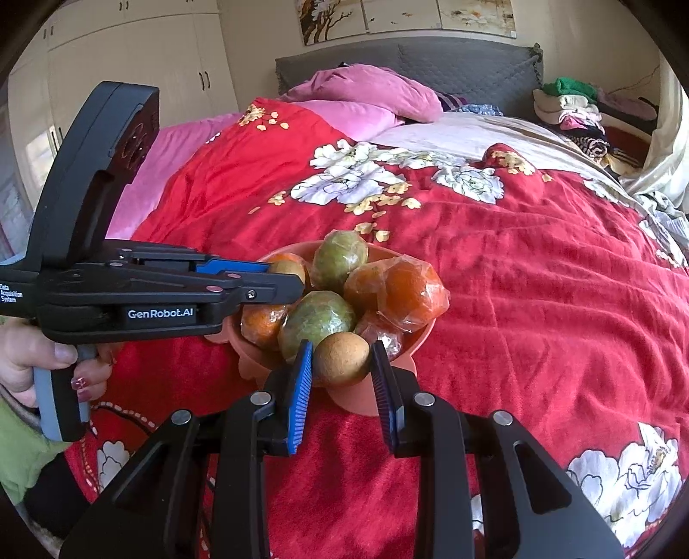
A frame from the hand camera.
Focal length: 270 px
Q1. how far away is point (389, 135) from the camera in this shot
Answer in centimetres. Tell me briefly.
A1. The z-distance from the camera to point (389, 135) is 67.6 centimetres.

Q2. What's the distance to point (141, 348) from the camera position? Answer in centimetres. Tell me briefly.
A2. The range from the camera to point (141, 348) is 17.8 centimetres.

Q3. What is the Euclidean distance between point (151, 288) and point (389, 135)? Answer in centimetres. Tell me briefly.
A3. The real-world distance between point (151, 288) and point (389, 135) is approximately 76.8 centimetres.

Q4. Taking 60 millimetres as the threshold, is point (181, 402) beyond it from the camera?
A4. yes

